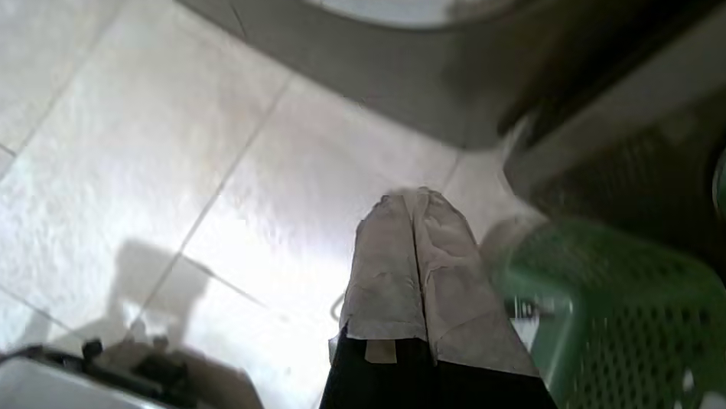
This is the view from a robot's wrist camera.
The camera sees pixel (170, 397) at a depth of 61 centimetres.
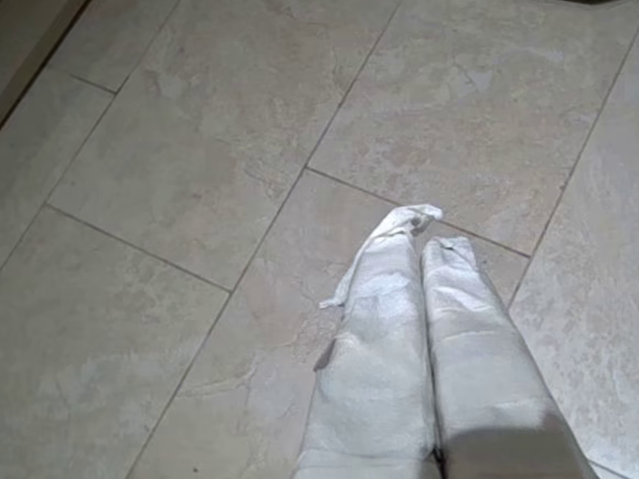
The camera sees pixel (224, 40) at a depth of 117 centimetres.
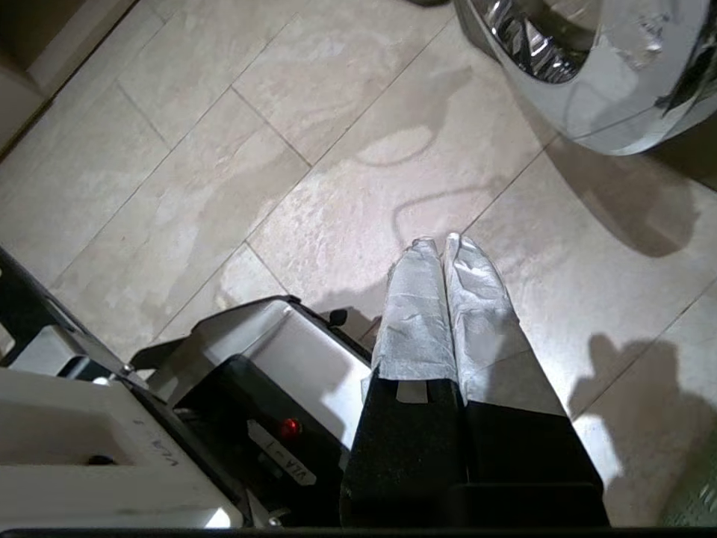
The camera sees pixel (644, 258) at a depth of 72 centimetres.
